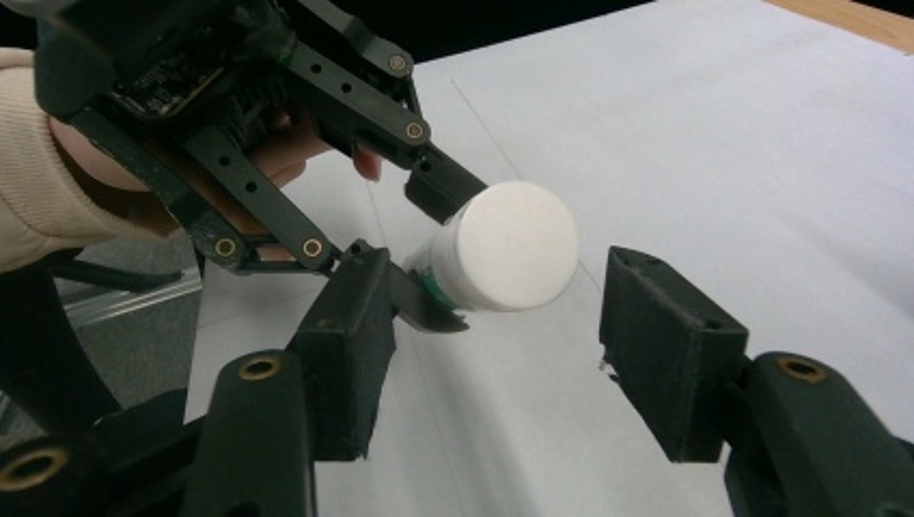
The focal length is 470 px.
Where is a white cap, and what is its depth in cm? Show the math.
Position in the image: (509, 261)
Edge pixels: (504, 184), (504, 309)
Span in the image = 309 − 184 = 125 px
Real span ≈ 2.6 cm
Depth = focal length × real span / span in the image = 470 × 2.6 / 125 = 9.8 cm
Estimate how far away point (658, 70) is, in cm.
36.5
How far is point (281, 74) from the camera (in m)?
0.137
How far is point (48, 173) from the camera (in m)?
0.163
